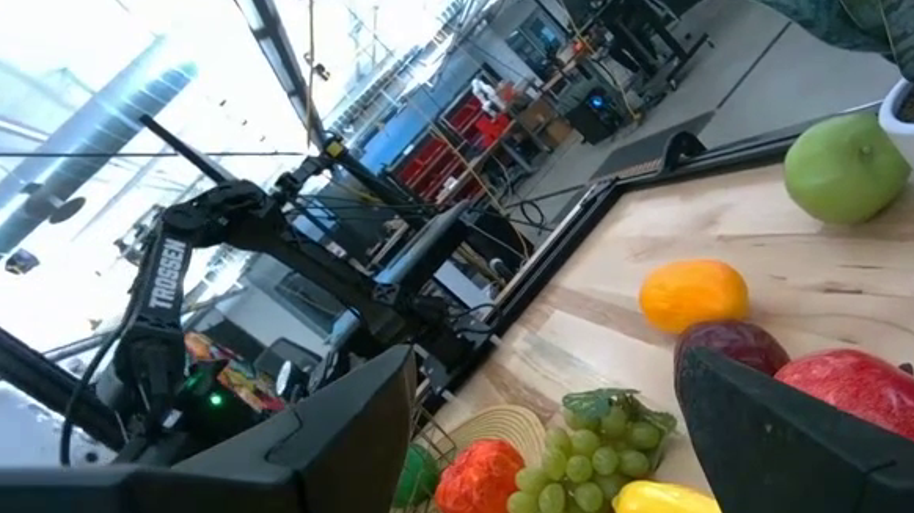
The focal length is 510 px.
Knock the red apple at (840, 377) into the yellow banana: which way does the yellow banana go on camera, right or left? left
If a sheet were pulled sideways across the picture so it covered the red apple at (840, 377) before the yellow banana, which side would it come from, right or left? right
With zero at the image's left edge, would a horizontal ruler reading at the green apple at (845, 162) exceed one at the orange-yellow fruit at (694, 292)? yes
Which way would a fan aimed from the orange-yellow fruit at (694, 292) at the green apple at (845, 162) push the air, right or left as seen by the camera? right
